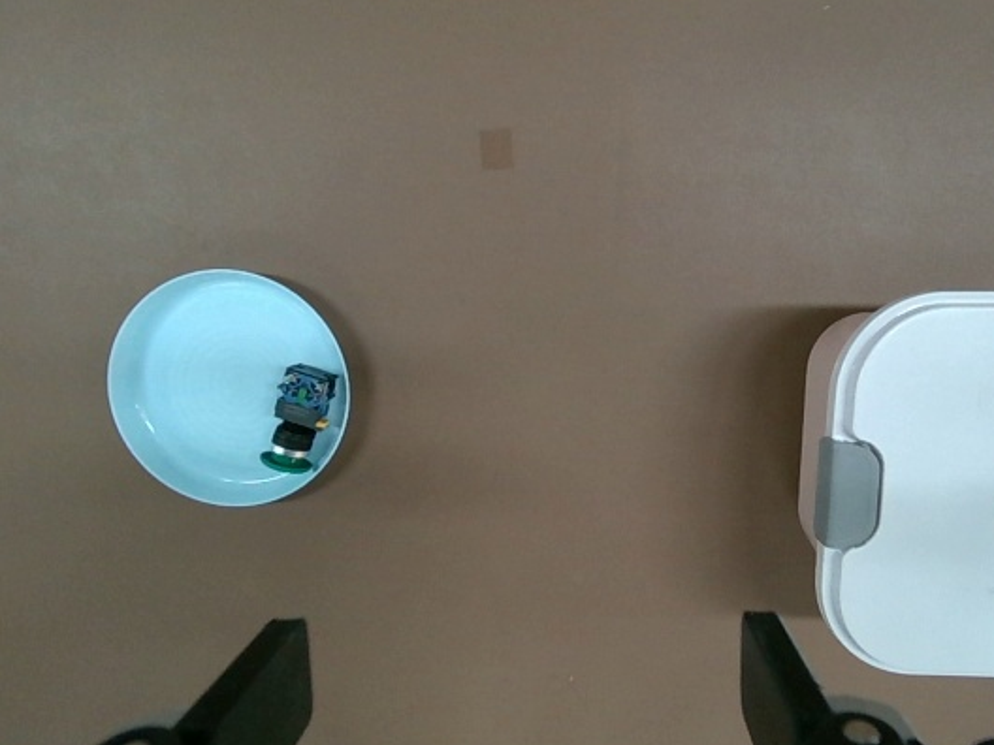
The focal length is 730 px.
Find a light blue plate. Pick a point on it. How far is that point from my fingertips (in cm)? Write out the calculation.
Where the fingertips would meet: at (530, 628), depth ≈ 16.4 cm
Light blue plate: at (204, 348), depth ≈ 56.8 cm
Ahead = object depth - fingertip depth = 56.8 - 16.4 = 40.4 cm
Right of the fingertips ≈ -28.1 cm
Down from the fingertips ≈ -6.5 cm
Distance = √(ahead² + right² + down²) = √(40.4² + (-28.1)² + (-6.5)²) = 49.6 cm
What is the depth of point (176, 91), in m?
0.544
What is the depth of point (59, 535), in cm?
59.2
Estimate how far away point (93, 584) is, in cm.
59.8
